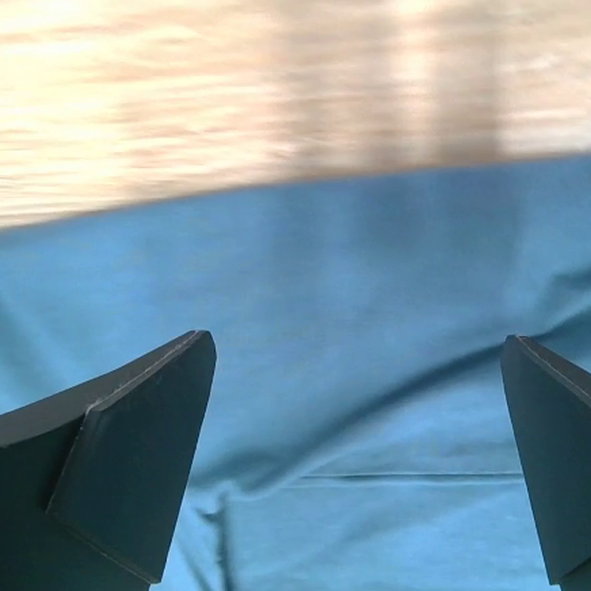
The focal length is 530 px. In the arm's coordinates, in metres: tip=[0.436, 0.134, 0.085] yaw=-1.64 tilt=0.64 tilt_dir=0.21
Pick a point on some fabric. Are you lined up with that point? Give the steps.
Fabric: pixel (357, 475)
Spot straight below the gripper: (391, 283)
Offset right in the image: about -0.015 m
Offset up in the image: about -0.093 m
Image right, in the arm's axes = (cos(yaw), sin(yaw)) = (cos(-1.64), sin(-1.64)) = (-0.069, -0.998)
Image up, in the arm's axes = (-sin(yaw), cos(yaw)) = (0.998, -0.069)
Move = offset right * image right + offset up * image up = -0.015 * (-0.069, -0.998) + (-0.093) * (0.998, -0.069) = (-0.092, 0.021) m
Goal = tip + move = (0.436, 0.134) + (-0.092, 0.021) = (0.344, 0.155) m
Distance to move = sqrt((-0.092)^2 + 0.021^2) = 0.094 m
Lined up (within 0.02 m)? 0.094 >= 0.02, so no
